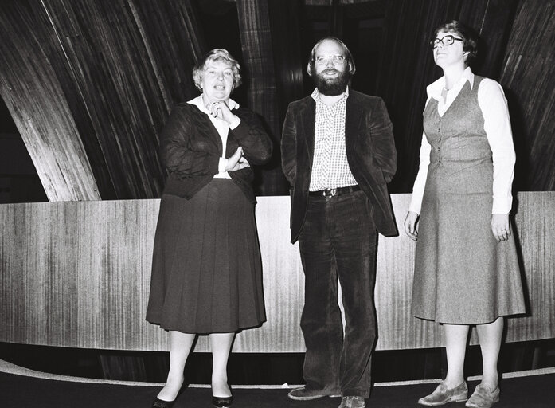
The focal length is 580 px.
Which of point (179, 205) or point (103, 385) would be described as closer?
point (179, 205)

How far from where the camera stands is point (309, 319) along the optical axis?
2838mm

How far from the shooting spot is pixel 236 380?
9.31 metres

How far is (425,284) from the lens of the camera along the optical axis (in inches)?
109

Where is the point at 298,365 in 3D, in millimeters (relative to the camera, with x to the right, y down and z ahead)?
(243, 1889, 6848)

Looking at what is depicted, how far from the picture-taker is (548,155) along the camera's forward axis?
5.11 metres

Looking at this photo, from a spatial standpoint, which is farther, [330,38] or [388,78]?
[388,78]

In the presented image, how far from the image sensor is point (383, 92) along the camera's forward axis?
5445 millimetres

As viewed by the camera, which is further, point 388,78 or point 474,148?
point 388,78

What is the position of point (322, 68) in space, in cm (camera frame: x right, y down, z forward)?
(21, -63, 274)

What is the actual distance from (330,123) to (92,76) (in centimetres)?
295

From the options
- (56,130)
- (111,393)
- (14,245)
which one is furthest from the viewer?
(56,130)

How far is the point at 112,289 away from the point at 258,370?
5.35 meters

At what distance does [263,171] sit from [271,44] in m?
1.12

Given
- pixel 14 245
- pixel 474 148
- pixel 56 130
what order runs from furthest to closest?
pixel 56 130, pixel 14 245, pixel 474 148

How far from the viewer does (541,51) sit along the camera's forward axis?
15.7 ft

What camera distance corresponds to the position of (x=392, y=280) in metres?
3.39

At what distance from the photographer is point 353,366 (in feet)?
8.71

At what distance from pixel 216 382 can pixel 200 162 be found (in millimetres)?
1039

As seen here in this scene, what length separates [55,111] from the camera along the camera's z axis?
5293 millimetres

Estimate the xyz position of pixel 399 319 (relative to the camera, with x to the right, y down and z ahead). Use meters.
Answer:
(0.71, 0.67, 3.39)

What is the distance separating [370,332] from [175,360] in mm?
911

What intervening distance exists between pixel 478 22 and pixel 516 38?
27.0 inches
